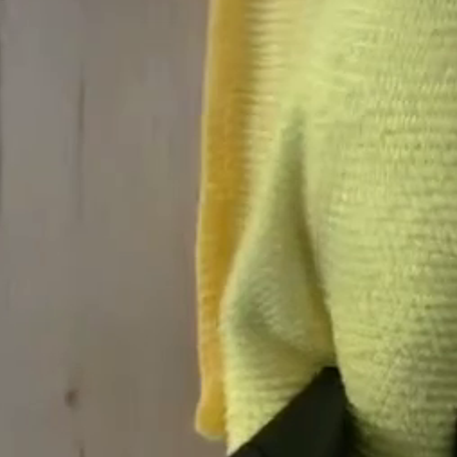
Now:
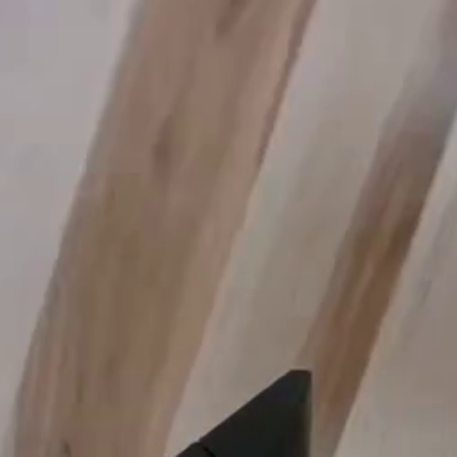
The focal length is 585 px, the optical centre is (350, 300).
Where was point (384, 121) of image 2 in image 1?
out of view
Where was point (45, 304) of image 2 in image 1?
out of view
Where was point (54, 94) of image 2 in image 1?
out of view
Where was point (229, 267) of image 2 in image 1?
out of view
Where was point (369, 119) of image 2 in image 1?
out of view
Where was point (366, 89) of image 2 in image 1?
out of view
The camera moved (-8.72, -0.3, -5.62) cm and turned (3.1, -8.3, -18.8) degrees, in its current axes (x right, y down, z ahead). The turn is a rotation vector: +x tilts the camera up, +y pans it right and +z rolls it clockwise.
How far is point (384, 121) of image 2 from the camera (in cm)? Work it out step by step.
Match in image 1: out of view, so can't triangulate
Depth ≈ 14.5 cm
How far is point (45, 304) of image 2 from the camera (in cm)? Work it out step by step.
Match in image 1: out of view, so can't triangulate
Depth ≈ 15.0 cm
